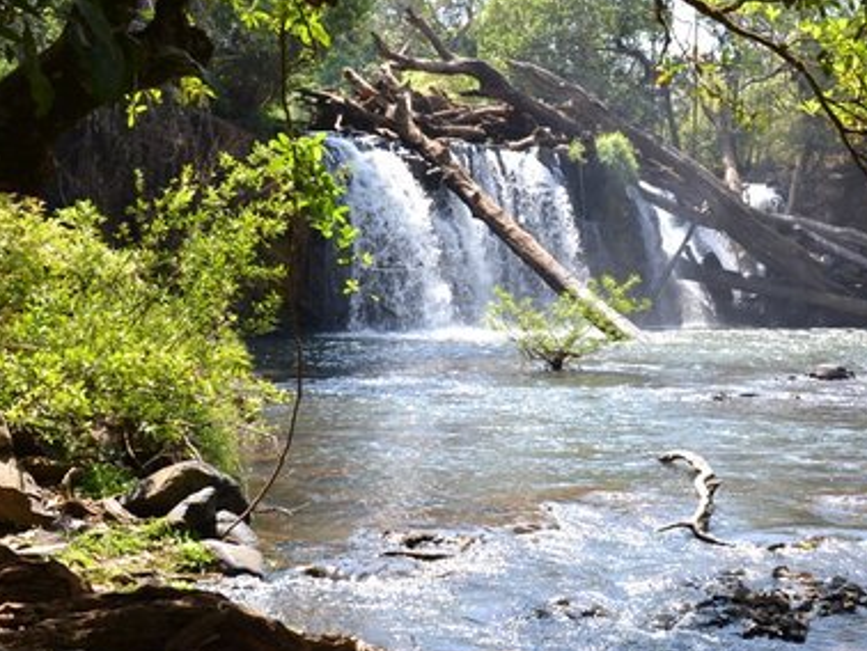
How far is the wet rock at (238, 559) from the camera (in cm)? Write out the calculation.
Edges: (205, 552), (265, 564)
Real span ≈ 33.8 cm
Apparent span = √((265 - 205)² + (564 - 552)²) = 61 px
Focal length ≈ 1480 px
Distance from the camera = focal length · real span / apparent span = 1480 · 33.8 / 61 = 820.1 cm
